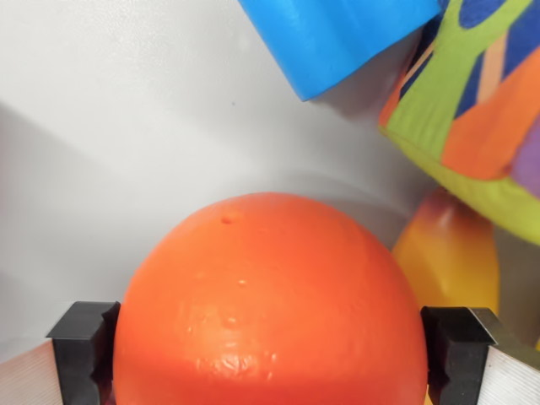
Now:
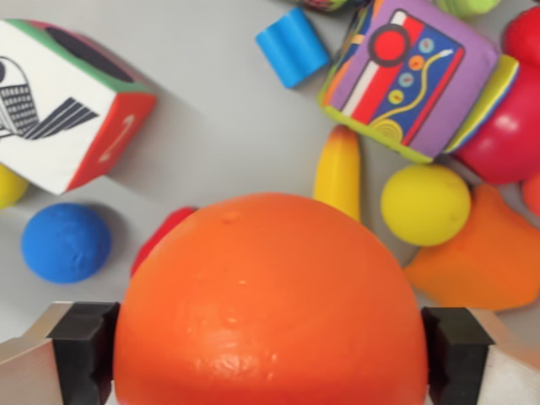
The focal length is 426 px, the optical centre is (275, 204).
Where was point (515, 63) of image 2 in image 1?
out of view
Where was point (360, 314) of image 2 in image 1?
moved
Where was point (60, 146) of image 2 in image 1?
out of view
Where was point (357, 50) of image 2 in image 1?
out of view
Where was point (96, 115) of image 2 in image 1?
out of view
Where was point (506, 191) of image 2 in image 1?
out of view
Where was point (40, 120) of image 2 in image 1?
out of view
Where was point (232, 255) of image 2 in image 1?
moved
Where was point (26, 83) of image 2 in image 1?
out of view
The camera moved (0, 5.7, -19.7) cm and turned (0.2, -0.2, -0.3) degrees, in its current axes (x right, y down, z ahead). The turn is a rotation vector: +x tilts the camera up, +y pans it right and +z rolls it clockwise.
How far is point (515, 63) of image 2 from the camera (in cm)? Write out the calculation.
In image 1: out of view, so can't triangulate
Depth by eye ≈ 25.9 cm
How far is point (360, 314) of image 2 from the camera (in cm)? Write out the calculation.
In image 1: it moved, so can't triangulate
Depth by eye ≈ 8.2 cm
